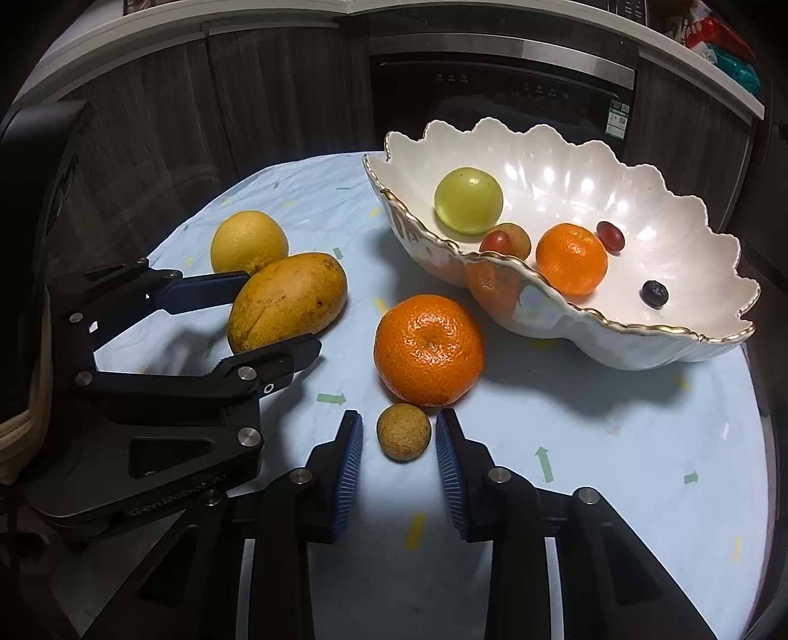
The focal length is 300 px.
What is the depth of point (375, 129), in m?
0.633
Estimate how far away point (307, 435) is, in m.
0.126
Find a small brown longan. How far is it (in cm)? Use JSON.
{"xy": [404, 432], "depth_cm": 10.9}
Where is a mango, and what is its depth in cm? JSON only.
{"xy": [288, 301], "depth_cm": 14.0}
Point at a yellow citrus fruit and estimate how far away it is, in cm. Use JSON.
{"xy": [249, 241], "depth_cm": 15.3}
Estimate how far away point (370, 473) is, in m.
0.115
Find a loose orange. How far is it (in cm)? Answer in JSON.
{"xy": [429, 350], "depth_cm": 11.4}
